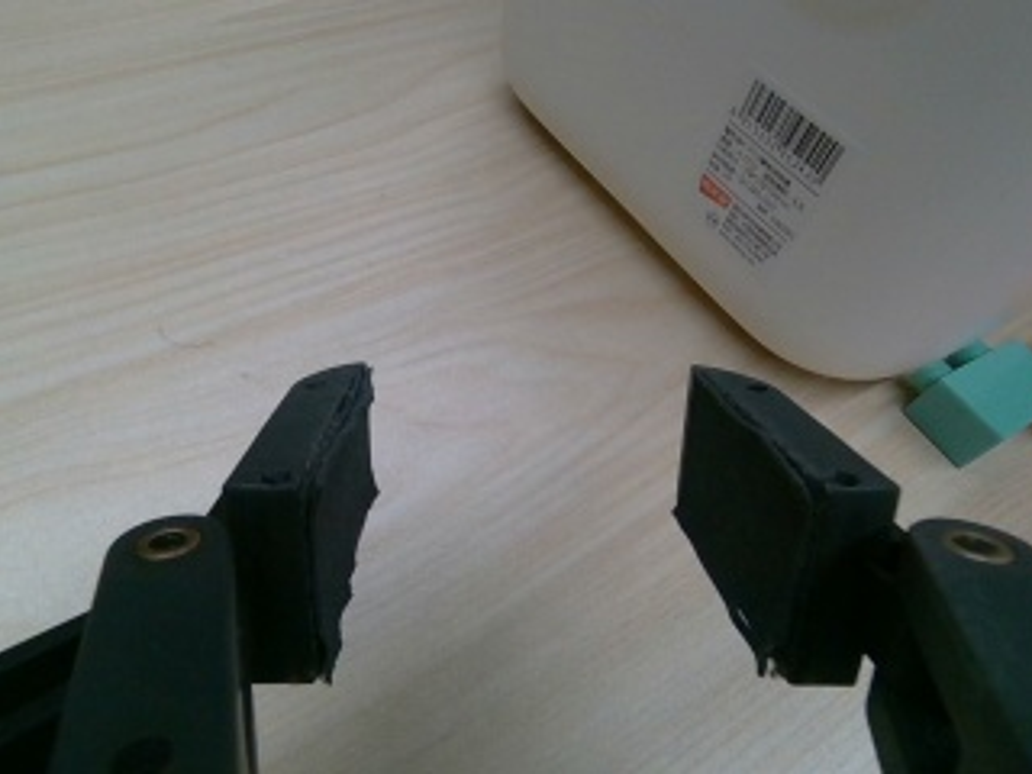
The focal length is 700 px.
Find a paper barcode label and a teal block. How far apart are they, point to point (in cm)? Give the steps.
Paper barcode label: pixel (775, 153), depth ~ 14.6 cm
Teal block: pixel (991, 391), depth ~ 16.9 cm
Difference across the image ~ 8.0 cm
Depth difference = 16.9 - 14.6 = 2.3 cm
Total distance = sqrt(difference across the image**2 + depth difference**2) = sqrt(8.0**2 + 2.3**2) = 8.3 cm
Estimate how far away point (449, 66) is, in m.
0.25
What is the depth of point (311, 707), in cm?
12.7
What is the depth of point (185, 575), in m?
0.06
